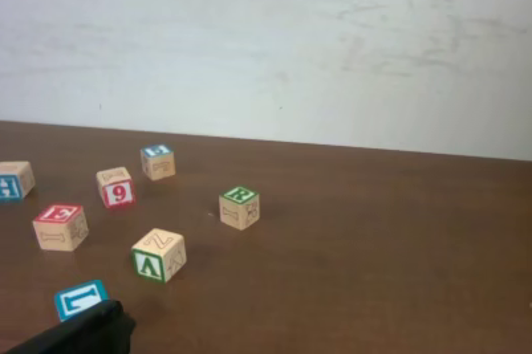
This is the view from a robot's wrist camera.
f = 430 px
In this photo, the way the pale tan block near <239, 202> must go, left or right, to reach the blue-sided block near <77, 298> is left.
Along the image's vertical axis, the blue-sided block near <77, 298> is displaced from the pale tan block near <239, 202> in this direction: down.
